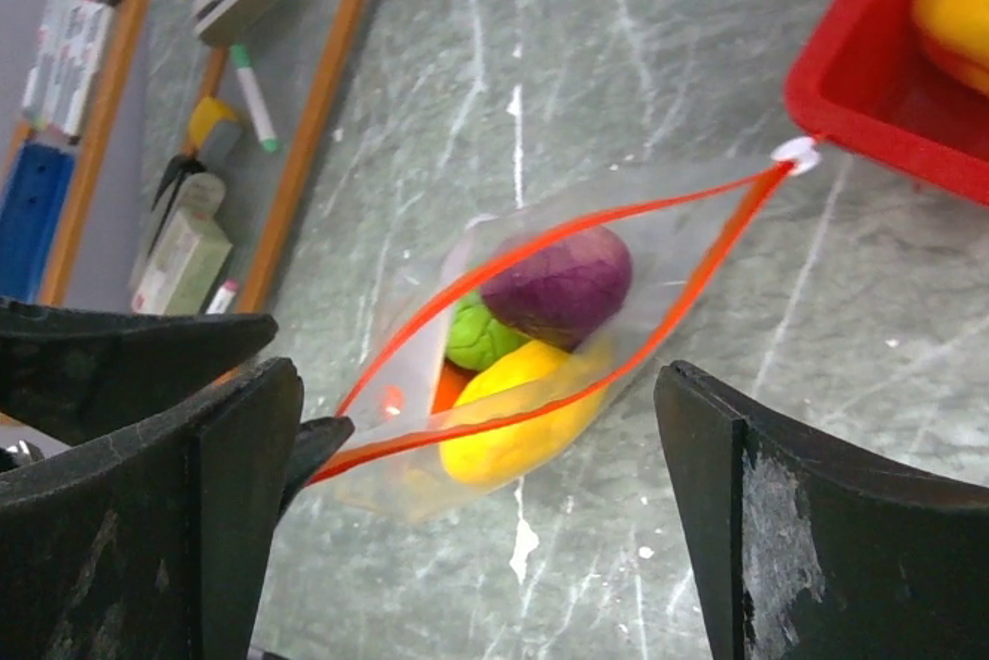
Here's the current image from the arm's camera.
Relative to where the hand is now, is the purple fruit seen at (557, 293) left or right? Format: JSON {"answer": "right"}
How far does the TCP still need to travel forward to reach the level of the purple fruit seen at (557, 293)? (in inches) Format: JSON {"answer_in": 4.9}
